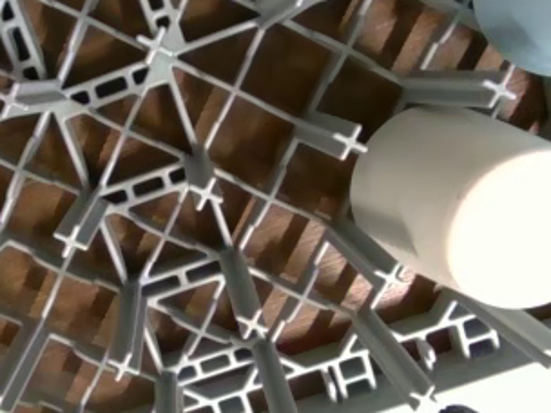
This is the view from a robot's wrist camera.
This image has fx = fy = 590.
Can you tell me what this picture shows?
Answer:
A close view of a grey plastic lattice with upright pegs over a brown surface, with a white rounded object on the right and part of a pale blue one in the top right corner.
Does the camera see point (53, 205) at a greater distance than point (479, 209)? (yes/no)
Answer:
yes
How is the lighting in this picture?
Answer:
Strong light from the right overexposes part of the scene, while other areas are in shadow.
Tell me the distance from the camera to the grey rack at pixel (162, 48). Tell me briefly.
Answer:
Its depth is about 26 centimetres.
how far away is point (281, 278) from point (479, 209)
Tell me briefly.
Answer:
My estimate is 12 centimetres.
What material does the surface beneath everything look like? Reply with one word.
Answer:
Wood
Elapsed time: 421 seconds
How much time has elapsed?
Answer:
421 seconds have elapsed.
